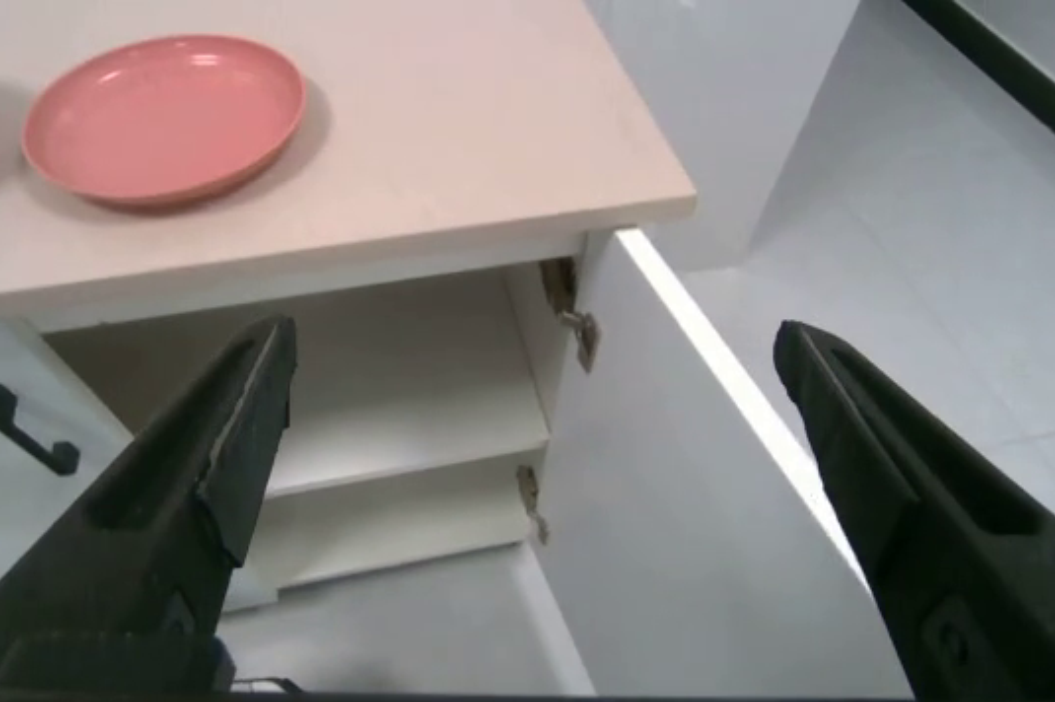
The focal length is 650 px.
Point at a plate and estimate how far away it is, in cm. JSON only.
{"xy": [164, 121], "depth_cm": 41.7}
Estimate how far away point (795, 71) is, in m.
1.060
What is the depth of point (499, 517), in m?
0.930
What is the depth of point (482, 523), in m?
0.925
